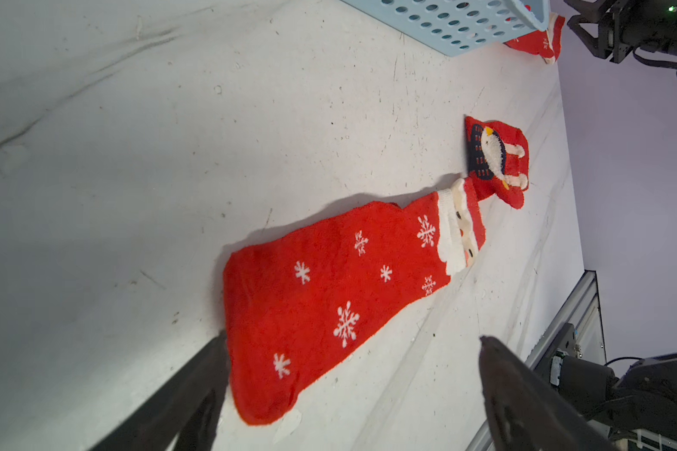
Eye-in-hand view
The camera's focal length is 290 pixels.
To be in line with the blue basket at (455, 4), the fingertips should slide 7 centimeters to the right.
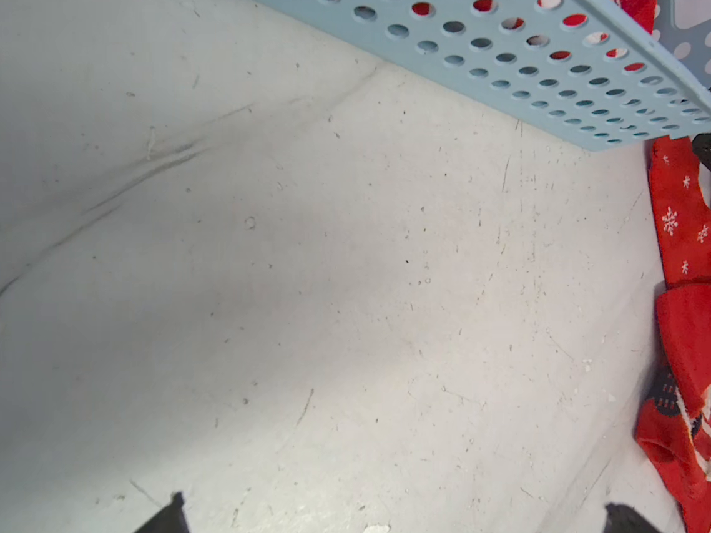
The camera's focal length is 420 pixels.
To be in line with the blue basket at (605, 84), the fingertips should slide 9 centimeters to the right.
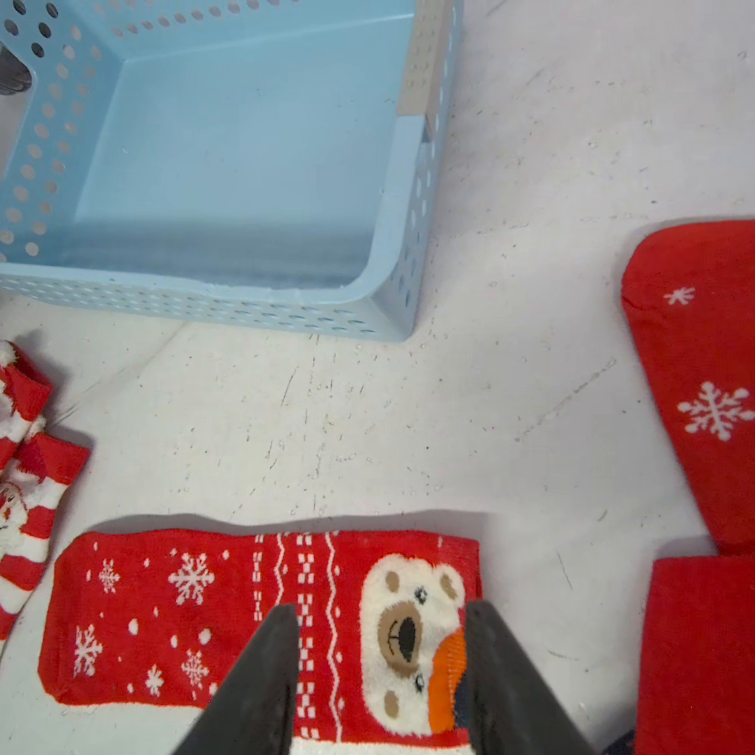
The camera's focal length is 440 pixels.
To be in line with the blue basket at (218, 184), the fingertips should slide 11 centimeters to the left.
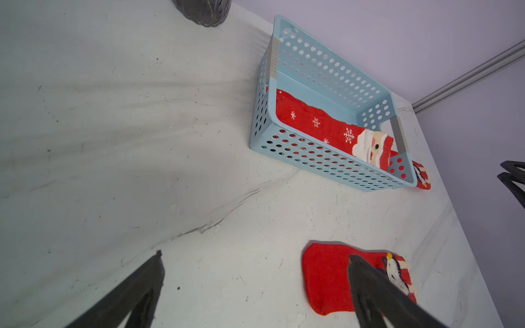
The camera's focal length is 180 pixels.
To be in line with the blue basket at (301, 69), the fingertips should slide 9 centimeters to the right.
